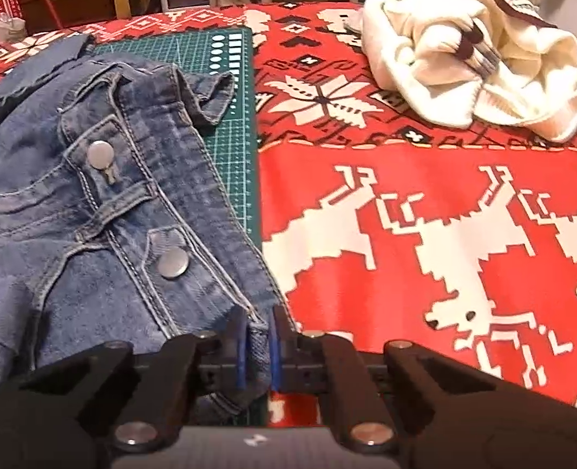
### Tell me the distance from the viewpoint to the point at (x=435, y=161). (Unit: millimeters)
The point at (x=435, y=161) sits about 277 mm away.

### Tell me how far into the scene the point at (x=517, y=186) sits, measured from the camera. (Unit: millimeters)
That's 264 mm.

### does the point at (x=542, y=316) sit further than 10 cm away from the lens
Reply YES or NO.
YES

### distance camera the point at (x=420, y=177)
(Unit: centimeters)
The depth is 26.5 cm.

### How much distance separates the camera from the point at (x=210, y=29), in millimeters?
Around 432 mm.

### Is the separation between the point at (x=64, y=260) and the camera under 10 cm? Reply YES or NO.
NO

